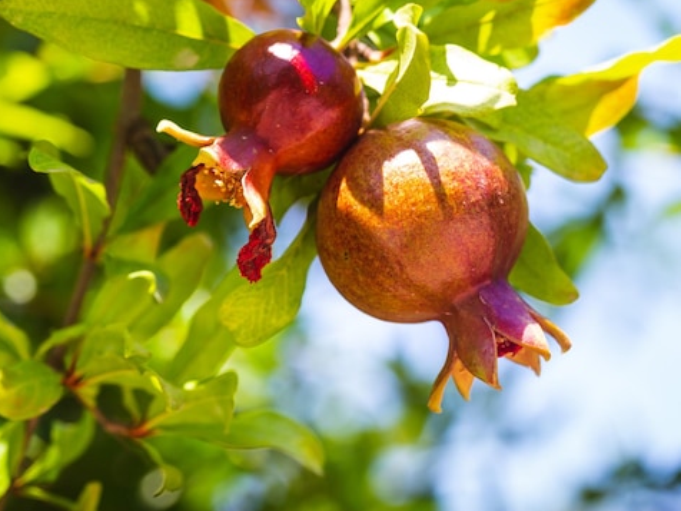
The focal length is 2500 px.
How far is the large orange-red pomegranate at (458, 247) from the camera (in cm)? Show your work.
Endpoints: (396, 123), (497, 388)
True size: about 7.5 cm
Size in the image = sqrt((497 - 396)^2 + (388 - 123)^2) = 284 px
Distance = focal length * true size / size in the image = 2500 * 7.5 / 284 = 66.0 cm
